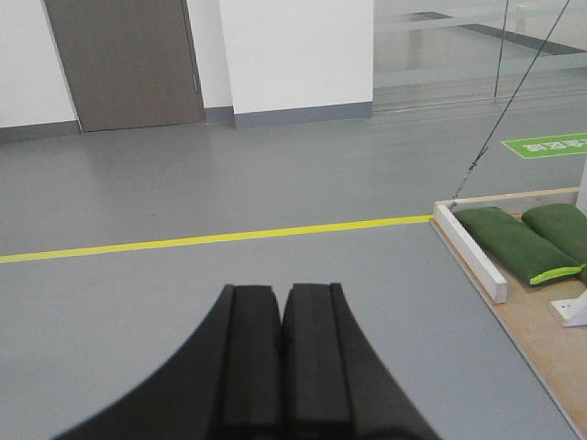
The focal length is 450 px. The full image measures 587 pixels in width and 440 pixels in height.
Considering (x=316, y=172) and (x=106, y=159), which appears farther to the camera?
(x=106, y=159)

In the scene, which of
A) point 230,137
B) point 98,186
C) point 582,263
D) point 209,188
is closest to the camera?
point 582,263

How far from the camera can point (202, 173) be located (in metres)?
2.483

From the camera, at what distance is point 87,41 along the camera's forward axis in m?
3.059

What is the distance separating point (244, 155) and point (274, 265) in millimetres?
1149

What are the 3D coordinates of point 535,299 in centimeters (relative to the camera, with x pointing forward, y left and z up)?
(135.4, -74.9, -29.9)

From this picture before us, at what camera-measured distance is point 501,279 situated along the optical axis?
4.361 feet

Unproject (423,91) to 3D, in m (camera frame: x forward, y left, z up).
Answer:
(3.166, -0.979, 0.748)

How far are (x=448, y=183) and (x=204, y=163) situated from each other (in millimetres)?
1321

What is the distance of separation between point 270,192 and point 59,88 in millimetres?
1942

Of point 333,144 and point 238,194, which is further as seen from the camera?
point 333,144

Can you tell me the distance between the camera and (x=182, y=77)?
317.9 centimetres

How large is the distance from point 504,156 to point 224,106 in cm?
186.2

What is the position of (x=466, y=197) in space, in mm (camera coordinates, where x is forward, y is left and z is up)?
(2011, -812, 5)

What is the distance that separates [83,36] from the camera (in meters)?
3.041

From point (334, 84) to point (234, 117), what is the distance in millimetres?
766

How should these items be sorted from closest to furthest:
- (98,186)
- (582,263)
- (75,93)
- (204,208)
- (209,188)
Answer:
(582,263), (204,208), (209,188), (98,186), (75,93)

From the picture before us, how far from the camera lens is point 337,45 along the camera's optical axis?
2888 mm

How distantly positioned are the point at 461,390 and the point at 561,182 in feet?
4.441

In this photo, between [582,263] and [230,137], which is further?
[230,137]

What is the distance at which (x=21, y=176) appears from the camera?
267.9 cm

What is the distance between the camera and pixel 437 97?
3.183m

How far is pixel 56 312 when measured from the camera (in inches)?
60.21
